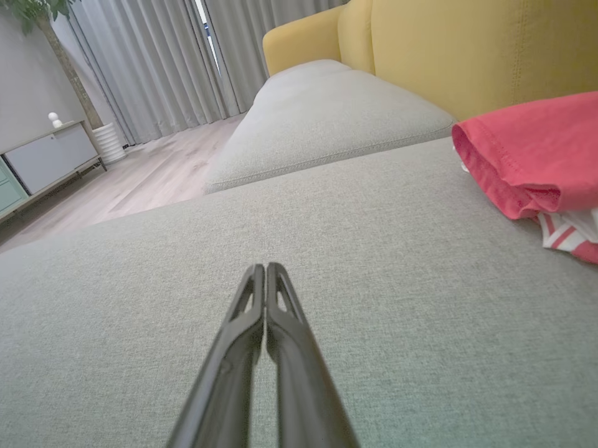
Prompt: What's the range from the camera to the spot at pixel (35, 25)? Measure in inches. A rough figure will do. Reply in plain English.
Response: The spot at pixel (35, 25) is at a depth of 103 inches.

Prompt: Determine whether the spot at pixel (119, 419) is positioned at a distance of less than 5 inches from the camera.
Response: No

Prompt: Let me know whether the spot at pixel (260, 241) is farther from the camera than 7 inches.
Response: Yes

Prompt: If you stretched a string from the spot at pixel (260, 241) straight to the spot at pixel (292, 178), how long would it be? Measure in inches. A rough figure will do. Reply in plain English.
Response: The direct distance between the spot at pixel (260, 241) and the spot at pixel (292, 178) works out to 6 inches.

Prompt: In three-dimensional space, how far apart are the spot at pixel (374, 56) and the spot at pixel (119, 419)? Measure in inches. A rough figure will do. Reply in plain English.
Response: A straight line from the spot at pixel (374, 56) to the spot at pixel (119, 419) would be 63 inches long.

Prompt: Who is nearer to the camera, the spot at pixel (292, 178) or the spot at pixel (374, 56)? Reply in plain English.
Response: Checking the spot at pixel (292, 178) against the spot at pixel (374, 56), the one with less depth is the spot at pixel (292, 178).

